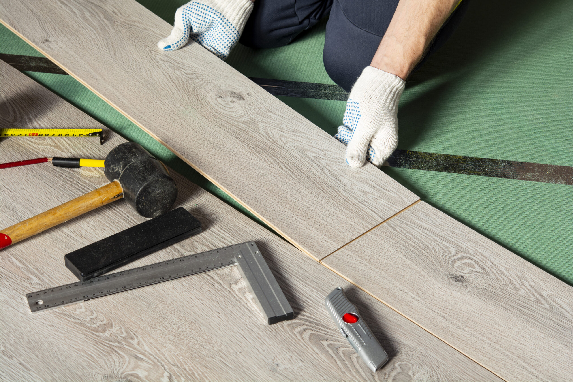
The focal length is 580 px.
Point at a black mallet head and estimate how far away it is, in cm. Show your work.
Pixel: (141, 179)
Edges: (114, 148), (168, 210)
Span in pixels = sqrt((168 - 114)**2 + (210 - 148)**2) = 82 px
Real span ~ 11.0 cm
Distance = focal length * real span / span in pixels = 580 * 11.0 / 82 = 77.8 cm
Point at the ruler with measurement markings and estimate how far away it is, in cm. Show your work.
Pixel: (175, 271)
Edges: (26, 294), (273, 276)
Span in pixels = sqrt((273 - 26)**2 + (294 - 276)**2) = 248 px
Real span ~ 31.2 cm
Distance = focal length * real span / span in pixels = 580 * 31.2 / 248 = 73.0 cm
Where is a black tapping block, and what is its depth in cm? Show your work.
Pixel: (132, 243)
Edges: (68, 268), (196, 219)
Span in pixels = sqrt((196 - 68)**2 + (268 - 219)**2) = 137 px
Real span ~ 17.7 cm
Distance = focal length * real span / span in pixels = 580 * 17.7 / 137 = 74.9 cm
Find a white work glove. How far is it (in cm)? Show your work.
Pixel: (372, 118)
Edges: (360, 166), (381, 71)
Span in pixels = sqrt((381 - 360)**2 + (166 - 71)**2) = 97 px
Real span ~ 14.7 cm
Distance = focal length * real span / span in pixels = 580 * 14.7 / 97 = 87.9 cm
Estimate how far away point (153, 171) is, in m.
0.77
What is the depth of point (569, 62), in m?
1.19
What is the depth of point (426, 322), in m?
0.73
